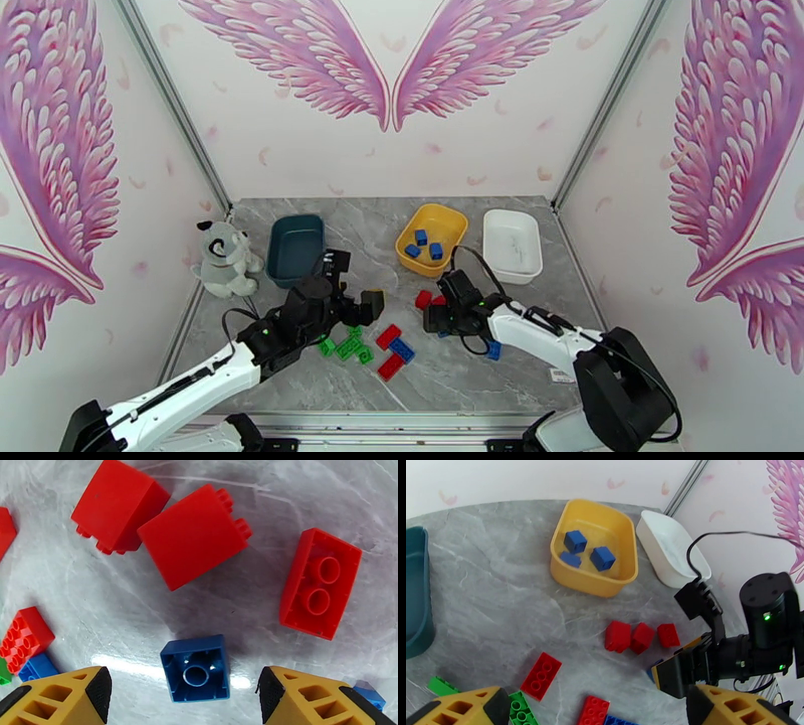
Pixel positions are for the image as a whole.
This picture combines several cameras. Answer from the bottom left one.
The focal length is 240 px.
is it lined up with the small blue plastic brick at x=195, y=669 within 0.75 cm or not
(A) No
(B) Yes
(A) No
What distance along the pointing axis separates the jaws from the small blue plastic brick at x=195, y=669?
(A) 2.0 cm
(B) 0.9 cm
(A) 2.0 cm
